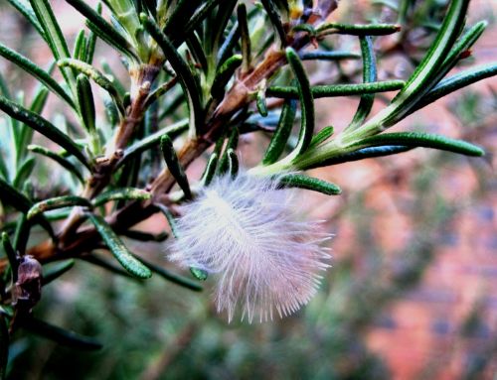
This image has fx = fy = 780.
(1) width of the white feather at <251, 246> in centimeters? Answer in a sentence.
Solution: I'd say 2.3 cm.
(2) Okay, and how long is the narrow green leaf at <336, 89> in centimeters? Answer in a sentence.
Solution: I'd say 2.3 cm.
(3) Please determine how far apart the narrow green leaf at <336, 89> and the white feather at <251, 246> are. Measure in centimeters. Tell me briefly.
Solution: Looks like 3.0 cm.
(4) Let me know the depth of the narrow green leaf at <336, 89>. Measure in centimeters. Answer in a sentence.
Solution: I'd estimate 12.6 cm.
